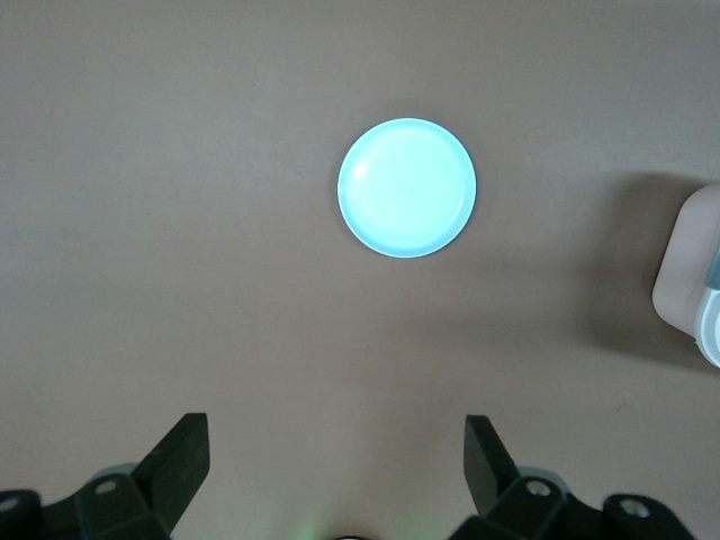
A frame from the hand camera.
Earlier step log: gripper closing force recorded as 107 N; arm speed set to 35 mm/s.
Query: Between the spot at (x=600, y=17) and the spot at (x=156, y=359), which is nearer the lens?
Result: The spot at (x=600, y=17)
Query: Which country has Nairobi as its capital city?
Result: Nairobi is the capital city of Kenya.
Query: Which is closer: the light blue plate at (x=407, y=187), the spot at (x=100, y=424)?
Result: The light blue plate at (x=407, y=187)
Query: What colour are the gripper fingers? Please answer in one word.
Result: Black
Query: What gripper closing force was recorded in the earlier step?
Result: It was 107 N.
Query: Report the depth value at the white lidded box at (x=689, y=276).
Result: 52 centimeters
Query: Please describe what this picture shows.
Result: The picture shows a round, flat object and part of a pale container on a plain surface, with two dark gripper fingers at the lower edge.
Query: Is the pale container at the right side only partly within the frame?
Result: Yes, the container is cut off by the right edge of the frame.
